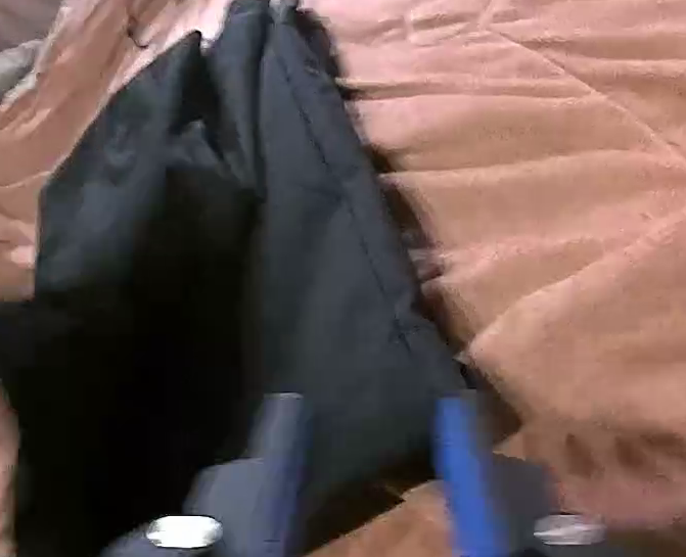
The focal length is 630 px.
> Tell me the distance between the camera and pixel 568,283.
Options: 0.18 m | 0.27 m | 0.40 m | 0.59 m
0.18 m
> How much deeper does pixel 527,352 sit in the image than pixel 656,360?
Options: 0.08 m | 0.03 m | 0.05 m | 0.13 m
0.03 m
> Looking at this photo, what's the depth of pixel 684,488?
Options: 0.04 m | 0.07 m | 0.13 m
0.13 m
